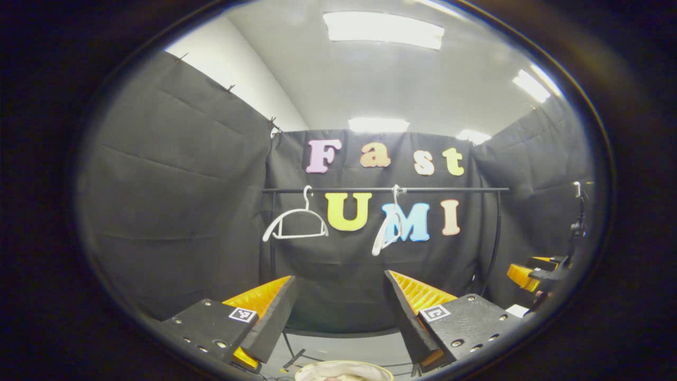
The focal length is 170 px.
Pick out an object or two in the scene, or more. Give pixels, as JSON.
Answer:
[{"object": "black rail", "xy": [423, 189]}, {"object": "round hamper", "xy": [344, 369]}, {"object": "cable", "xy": [579, 222]}]

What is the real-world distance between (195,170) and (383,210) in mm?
1242

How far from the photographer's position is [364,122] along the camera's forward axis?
106.85 inches

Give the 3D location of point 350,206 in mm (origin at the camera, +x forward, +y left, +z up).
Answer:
(1202, -97, -119)

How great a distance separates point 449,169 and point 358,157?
0.753 metres

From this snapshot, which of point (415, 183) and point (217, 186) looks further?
point (415, 183)

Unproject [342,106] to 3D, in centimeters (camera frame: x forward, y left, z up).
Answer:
(245.7, -9.3, 160.7)

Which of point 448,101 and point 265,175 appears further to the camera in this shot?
point 448,101

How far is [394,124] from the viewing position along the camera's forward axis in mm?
2670

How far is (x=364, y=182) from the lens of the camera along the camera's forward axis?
1.251 meters

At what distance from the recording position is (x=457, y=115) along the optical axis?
2.139 meters

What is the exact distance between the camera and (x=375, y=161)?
4.227ft

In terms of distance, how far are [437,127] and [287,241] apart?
10.740 feet

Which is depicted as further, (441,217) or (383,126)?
(383,126)

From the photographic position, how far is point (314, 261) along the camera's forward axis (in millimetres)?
1081

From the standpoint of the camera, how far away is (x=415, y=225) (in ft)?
3.429

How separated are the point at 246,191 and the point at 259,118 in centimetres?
73.9

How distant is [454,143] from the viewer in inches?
45.57
